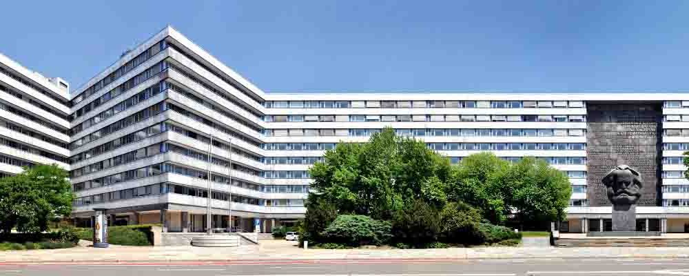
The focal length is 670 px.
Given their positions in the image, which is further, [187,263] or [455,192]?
[455,192]

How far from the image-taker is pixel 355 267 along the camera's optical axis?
31.2 metres

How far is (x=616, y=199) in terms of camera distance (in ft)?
191

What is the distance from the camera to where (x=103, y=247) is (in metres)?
57.8

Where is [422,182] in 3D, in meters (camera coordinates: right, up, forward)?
(7.54, -4.32, 65.19)

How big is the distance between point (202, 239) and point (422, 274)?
127ft

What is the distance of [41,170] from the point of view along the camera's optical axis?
69250 millimetres

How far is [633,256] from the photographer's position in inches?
1481

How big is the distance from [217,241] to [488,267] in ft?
117

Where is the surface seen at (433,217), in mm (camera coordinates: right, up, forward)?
(6869, -6174, 51969)

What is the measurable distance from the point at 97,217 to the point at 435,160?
32.6 meters

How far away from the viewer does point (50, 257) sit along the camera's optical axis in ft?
140

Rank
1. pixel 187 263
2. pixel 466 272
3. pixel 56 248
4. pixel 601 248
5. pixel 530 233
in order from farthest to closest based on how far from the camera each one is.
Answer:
pixel 530 233 > pixel 56 248 > pixel 601 248 > pixel 187 263 > pixel 466 272

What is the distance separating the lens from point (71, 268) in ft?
108

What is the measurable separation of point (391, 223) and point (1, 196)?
119ft

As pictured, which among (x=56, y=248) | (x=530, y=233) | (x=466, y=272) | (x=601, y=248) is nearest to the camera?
(x=466, y=272)

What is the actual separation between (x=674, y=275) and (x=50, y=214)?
54629 millimetres

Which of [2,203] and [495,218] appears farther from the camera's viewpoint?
[495,218]

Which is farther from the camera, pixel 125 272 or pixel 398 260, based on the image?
pixel 398 260

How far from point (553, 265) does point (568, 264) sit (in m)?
1.48

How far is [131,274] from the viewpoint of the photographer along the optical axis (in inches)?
1088

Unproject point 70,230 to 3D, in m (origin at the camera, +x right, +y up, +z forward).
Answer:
(-25.53, -8.64, 62.44)

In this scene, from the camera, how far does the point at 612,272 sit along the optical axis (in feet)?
86.3
